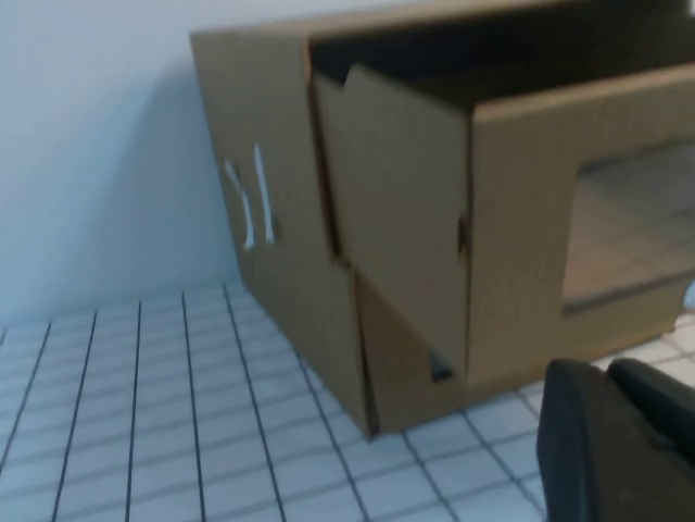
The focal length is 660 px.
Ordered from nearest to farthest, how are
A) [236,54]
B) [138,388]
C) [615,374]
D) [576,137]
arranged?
[615,374]
[576,137]
[236,54]
[138,388]

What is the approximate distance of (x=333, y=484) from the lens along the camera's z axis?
1.297 feet

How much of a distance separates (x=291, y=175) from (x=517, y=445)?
217mm

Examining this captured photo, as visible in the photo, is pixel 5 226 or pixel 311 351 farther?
pixel 5 226

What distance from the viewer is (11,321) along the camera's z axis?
68.8 centimetres

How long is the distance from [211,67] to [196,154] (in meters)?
0.13

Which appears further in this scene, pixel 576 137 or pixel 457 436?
pixel 457 436

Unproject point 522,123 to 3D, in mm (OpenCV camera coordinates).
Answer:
(58, -48, 220)

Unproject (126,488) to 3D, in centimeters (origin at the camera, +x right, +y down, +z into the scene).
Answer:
(-14.0, 13.9, 41.9)

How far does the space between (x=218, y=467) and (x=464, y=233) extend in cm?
26.8

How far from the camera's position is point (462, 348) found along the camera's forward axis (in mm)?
257

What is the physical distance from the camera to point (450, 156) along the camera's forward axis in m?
0.23

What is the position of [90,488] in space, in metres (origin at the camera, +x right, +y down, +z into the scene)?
(-0.164, 0.141, 0.423)

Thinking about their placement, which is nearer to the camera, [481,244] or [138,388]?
[481,244]

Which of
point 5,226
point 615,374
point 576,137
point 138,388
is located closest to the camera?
point 615,374

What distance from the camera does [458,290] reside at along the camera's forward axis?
0.816 ft

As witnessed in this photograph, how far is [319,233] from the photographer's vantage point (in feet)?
1.29

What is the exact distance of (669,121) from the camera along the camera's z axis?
251mm

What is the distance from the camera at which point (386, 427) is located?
425 millimetres

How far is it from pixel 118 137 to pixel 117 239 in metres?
0.10

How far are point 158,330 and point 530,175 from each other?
0.48m

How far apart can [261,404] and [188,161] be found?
28.0cm

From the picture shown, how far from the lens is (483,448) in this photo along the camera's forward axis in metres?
0.41
